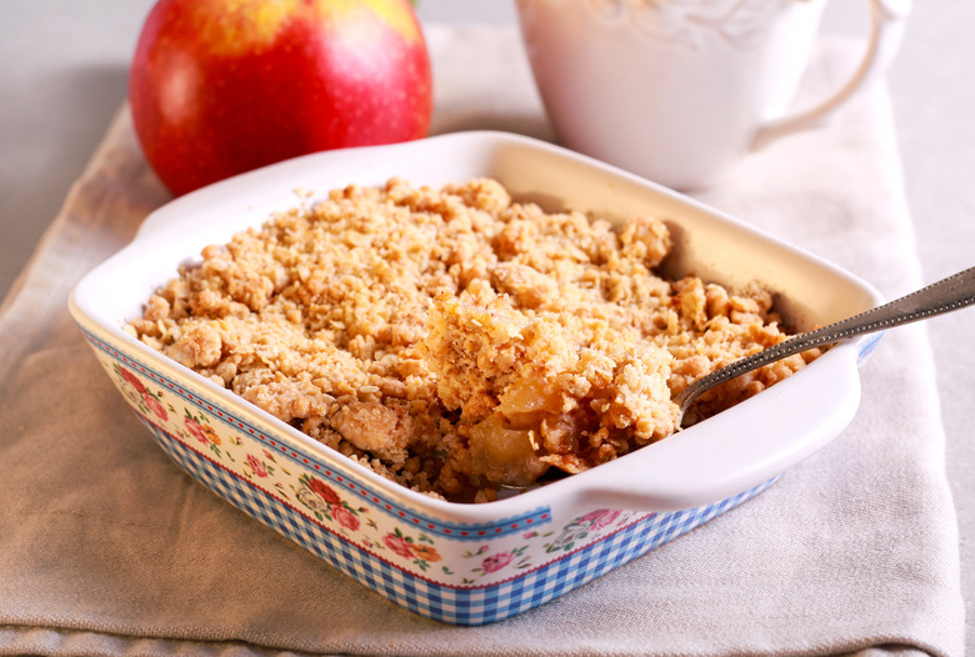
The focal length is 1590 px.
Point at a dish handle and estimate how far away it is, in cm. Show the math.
Position in the image: (733, 454)
Edges: (583, 511), (858, 386)
Size in pixels = √((858 - 583)² + (511 - 386)²) = 302 px
Actual size ≈ 6.4 cm
Distance = focal length · actual size / size in pixels = 1590 · 6.4 / 302 = 33.7 cm
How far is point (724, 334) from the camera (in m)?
0.390
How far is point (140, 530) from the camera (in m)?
0.387
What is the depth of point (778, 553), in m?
0.376
